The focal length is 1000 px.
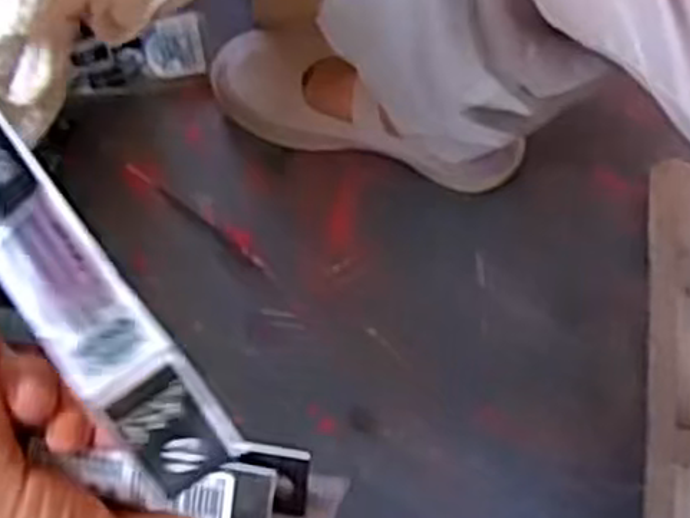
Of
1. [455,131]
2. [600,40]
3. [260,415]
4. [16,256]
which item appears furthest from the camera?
[260,415]

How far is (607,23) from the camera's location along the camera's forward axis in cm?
40.3

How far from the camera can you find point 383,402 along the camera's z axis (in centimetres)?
75.6

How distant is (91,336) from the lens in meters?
0.252

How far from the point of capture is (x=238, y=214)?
0.766 meters

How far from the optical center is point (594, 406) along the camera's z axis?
76.3 cm

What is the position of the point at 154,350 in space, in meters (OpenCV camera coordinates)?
(-0.049, 0.024, 0.255)

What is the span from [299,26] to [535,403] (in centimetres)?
34.4

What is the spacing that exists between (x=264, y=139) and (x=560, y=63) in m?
0.364

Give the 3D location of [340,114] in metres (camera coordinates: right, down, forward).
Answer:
(-0.004, -0.104, 0.719)

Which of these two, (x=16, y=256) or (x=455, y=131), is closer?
(x=16, y=256)

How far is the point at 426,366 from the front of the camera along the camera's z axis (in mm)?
763

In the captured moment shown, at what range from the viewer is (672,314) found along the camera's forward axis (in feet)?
2.439

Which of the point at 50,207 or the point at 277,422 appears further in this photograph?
the point at 277,422

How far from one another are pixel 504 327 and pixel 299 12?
292 mm

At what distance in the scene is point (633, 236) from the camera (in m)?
0.792

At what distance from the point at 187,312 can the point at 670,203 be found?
1.233 ft

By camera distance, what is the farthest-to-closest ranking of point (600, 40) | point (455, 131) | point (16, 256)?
point (455, 131) → point (600, 40) → point (16, 256)

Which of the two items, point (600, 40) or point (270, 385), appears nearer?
point (600, 40)

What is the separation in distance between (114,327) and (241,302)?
0.502 meters

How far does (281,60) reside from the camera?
748 mm

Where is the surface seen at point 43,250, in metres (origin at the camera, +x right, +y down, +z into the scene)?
(-0.078, -0.002, 0.256)
